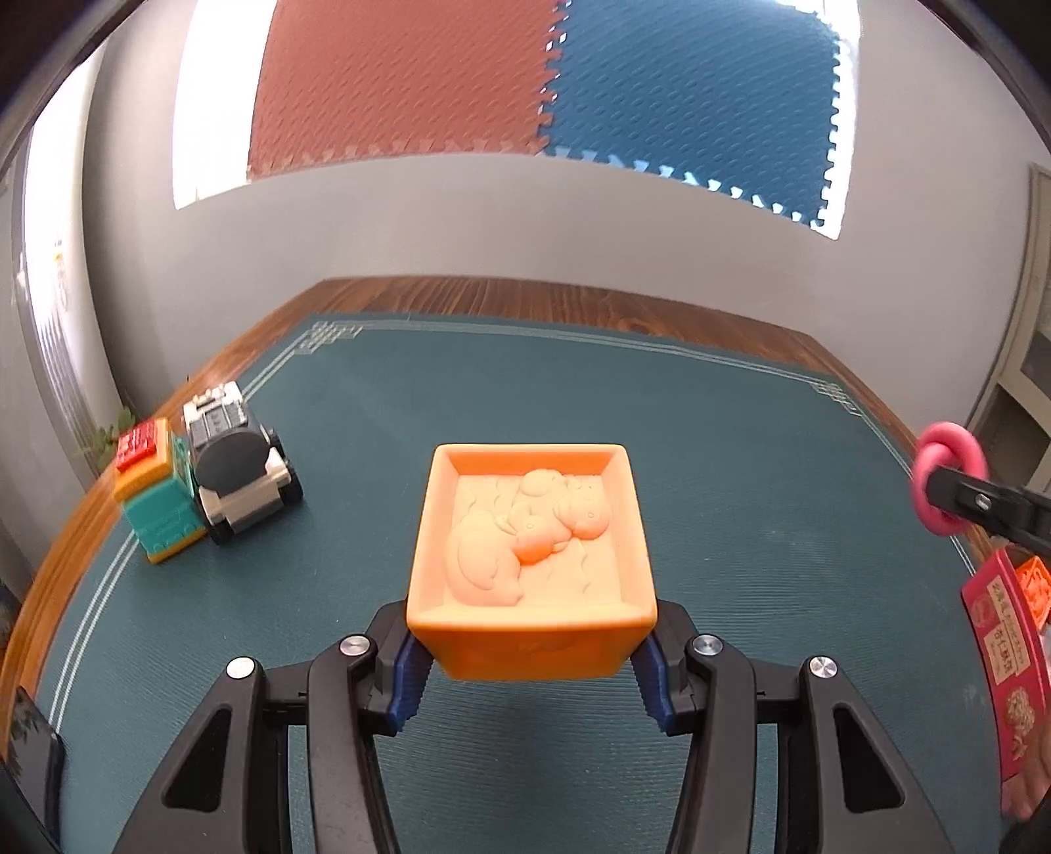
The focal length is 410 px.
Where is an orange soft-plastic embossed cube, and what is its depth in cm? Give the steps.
Pixel: (531, 579)
Opposite edges: (414, 562), (648, 562)
Apparent size = 648 - 414 = 234 px
Real size ≈ 5.4 cm
Depth = focal length × real size / apparent size = 410 × 5.4 / 234 = 9.5 cm
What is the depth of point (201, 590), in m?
0.167
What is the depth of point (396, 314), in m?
0.485
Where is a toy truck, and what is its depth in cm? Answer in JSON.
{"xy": [246, 478], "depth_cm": 18.6}
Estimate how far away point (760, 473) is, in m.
0.296
